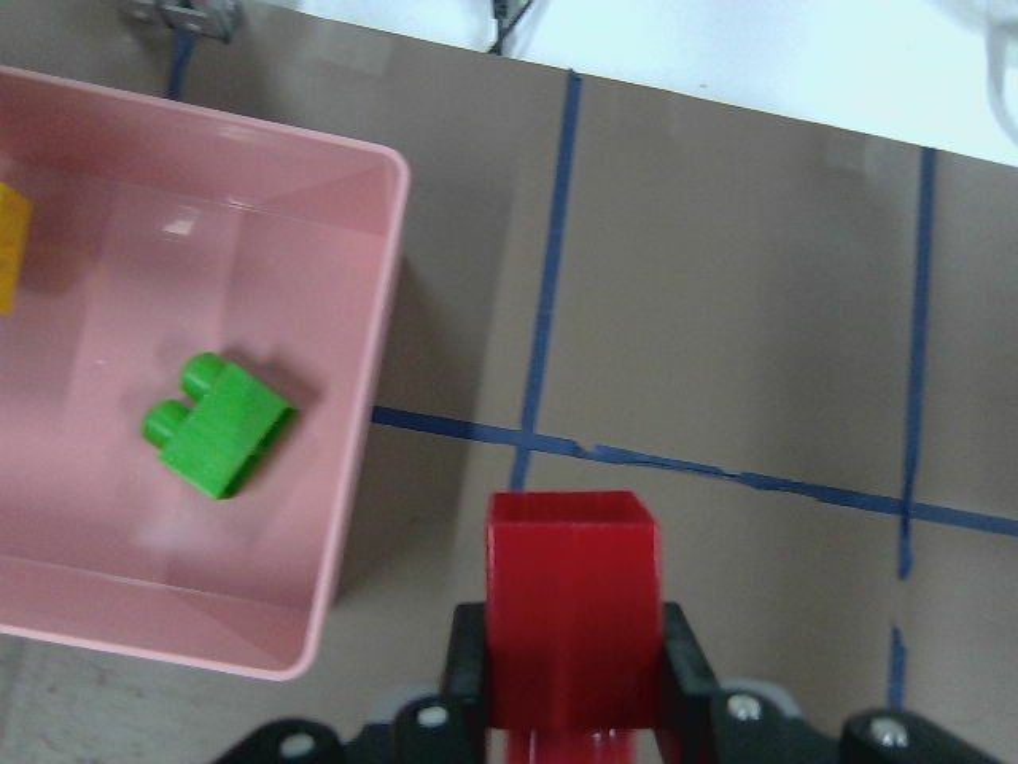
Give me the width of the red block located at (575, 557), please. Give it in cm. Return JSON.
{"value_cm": 3}

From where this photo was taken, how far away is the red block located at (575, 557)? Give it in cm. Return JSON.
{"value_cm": 13}

